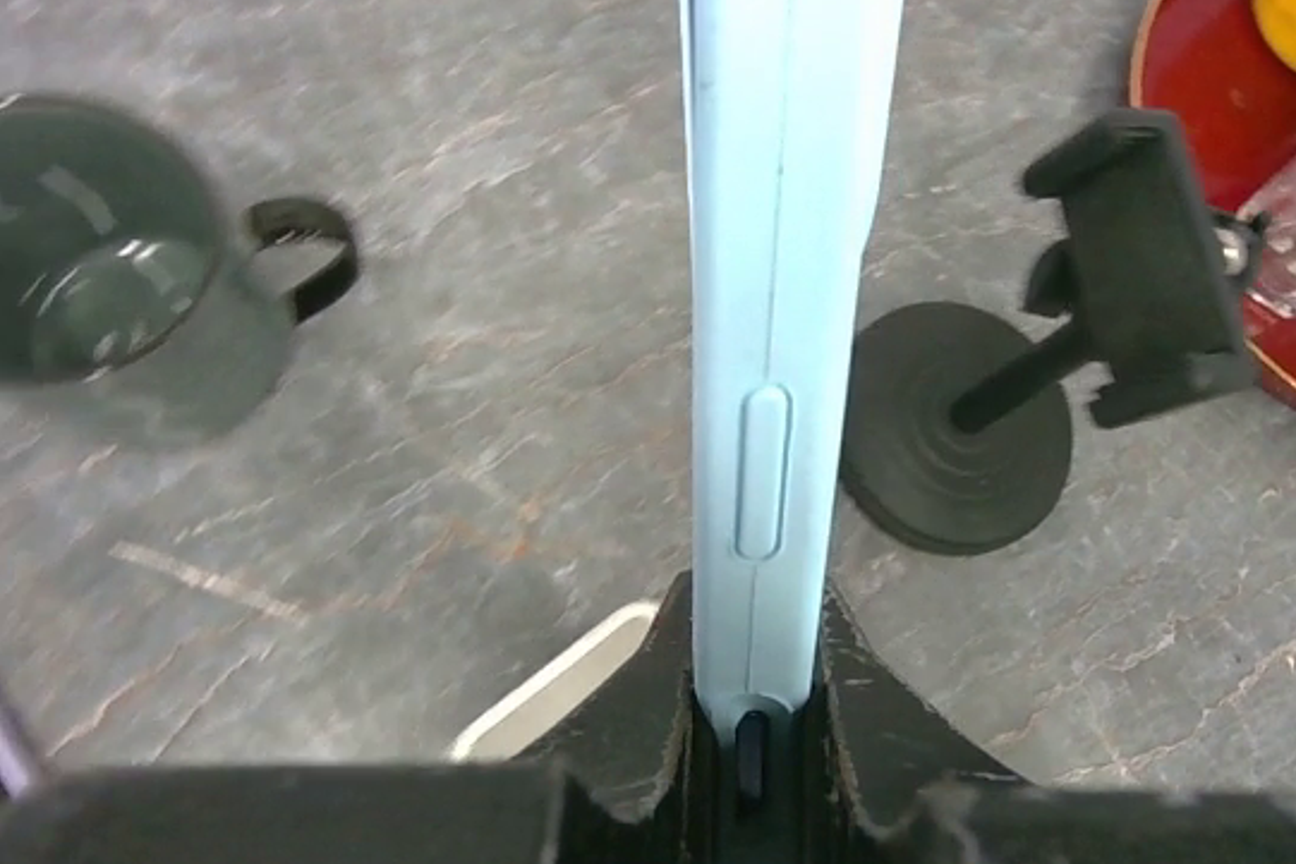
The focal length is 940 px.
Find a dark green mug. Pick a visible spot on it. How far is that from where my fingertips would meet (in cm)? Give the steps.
Where the fingertips would meet: at (766, 600), depth ≈ 14.9 cm
Dark green mug: at (118, 312), depth ≈ 33.6 cm
Ahead = object depth - fingertip depth = 33.6 - 14.9 = 18.7 cm
Right of the fingertips ≈ -23.7 cm
Down from the fingertips ≈ -8.0 cm
Total distance = √(ahead² + right² + down²) = √(18.7² + (-23.7)² + (-8.0)²) = 31.2 cm
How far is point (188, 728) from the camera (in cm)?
31.8
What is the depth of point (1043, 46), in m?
0.48
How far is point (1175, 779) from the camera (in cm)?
40.1
